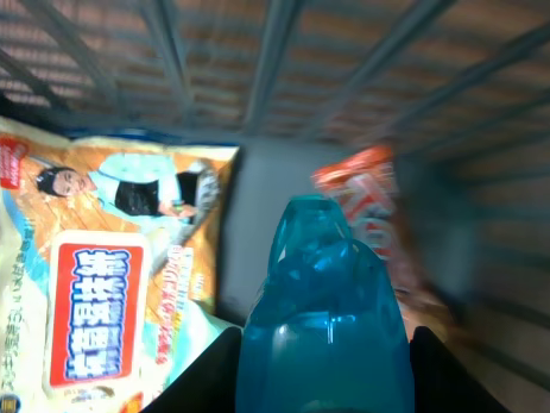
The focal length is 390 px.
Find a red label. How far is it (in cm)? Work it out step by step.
Position in the image: (12, 149)
Endpoints: (12, 137), (12, 188)
Span in pixels = 188 - 137 = 51 px
Real span ≈ 2.8 cm
Distance = focal length * real span / span in pixels = 390 * 2.8 / 51 = 21.4 cm
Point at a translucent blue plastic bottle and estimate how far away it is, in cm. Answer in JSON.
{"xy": [323, 367], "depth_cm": 7.2}
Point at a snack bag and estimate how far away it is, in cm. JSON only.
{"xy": [102, 326], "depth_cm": 22.6}
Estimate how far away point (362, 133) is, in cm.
23.4
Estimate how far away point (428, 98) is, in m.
0.166
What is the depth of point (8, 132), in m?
0.207
